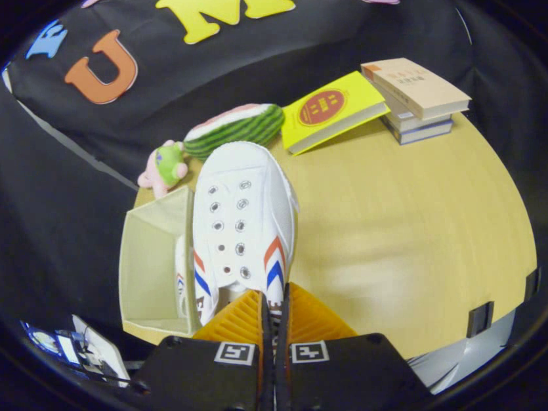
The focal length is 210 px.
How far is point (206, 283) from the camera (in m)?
0.134
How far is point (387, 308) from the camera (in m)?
0.267
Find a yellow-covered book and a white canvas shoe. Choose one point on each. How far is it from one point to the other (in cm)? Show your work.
Yellow-covered book: pixel (343, 104), depth ~ 42.3 cm
White canvas shoe: pixel (244, 195), depth ~ 15.9 cm
Difference across the image ~ 31.1 cm
Depth difference = 42.3 - 15.9 = 26.4 cm
Straight-line distance = sqrt(difference across the image**2 + depth difference**2) = sqrt(31.1**2 + 26.4**2) = 40.8 cm
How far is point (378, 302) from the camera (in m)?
0.281
